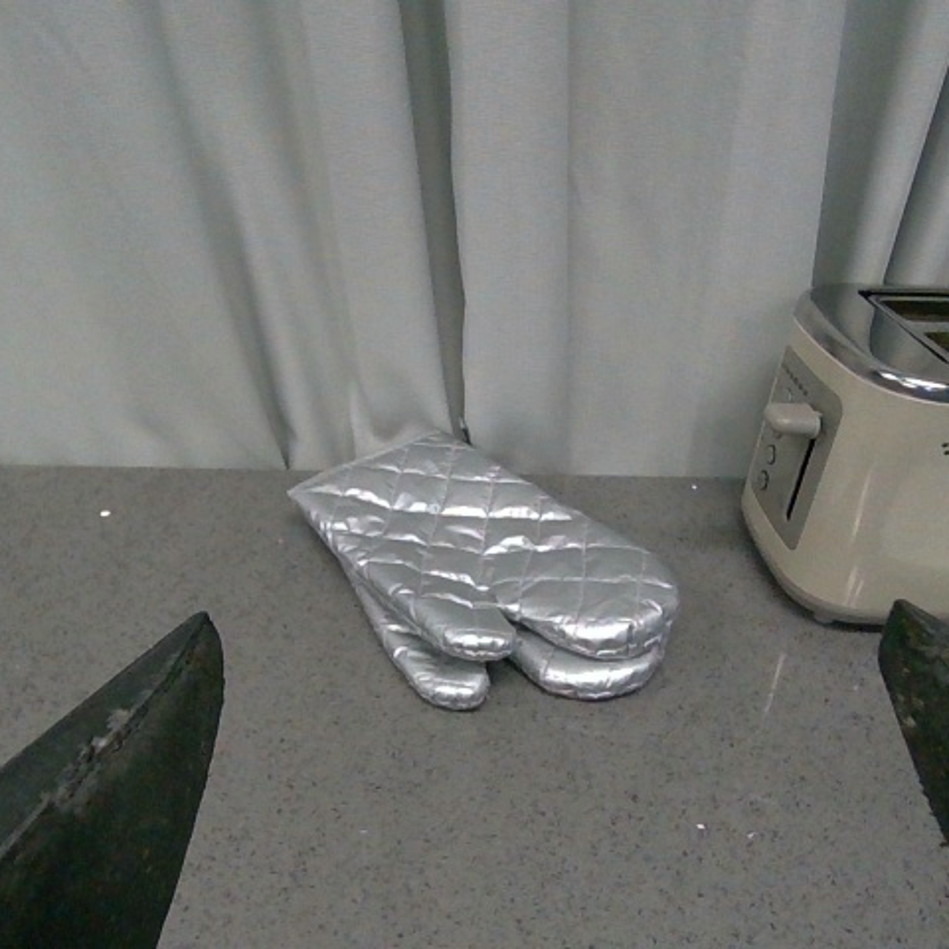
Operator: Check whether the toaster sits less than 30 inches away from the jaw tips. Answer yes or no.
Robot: yes
